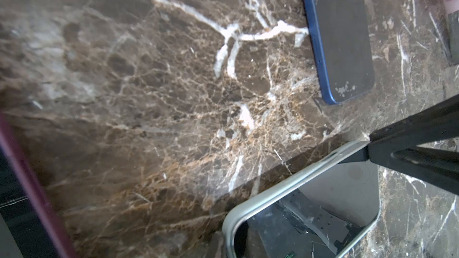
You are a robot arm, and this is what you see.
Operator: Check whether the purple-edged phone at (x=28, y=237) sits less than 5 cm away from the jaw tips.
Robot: No
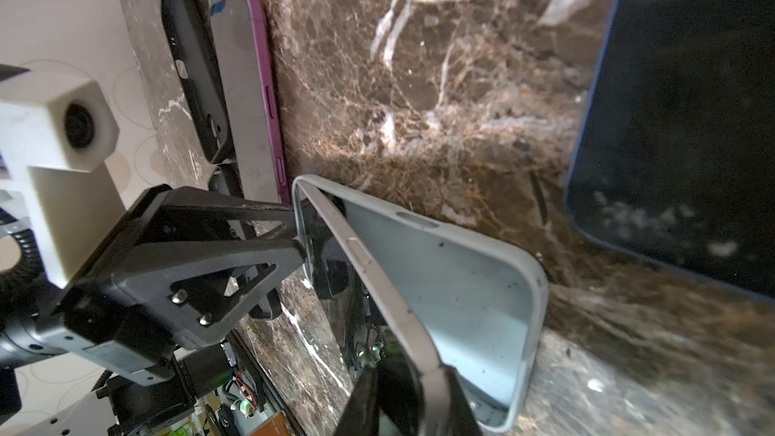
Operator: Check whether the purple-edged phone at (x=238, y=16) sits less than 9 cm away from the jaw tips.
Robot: No
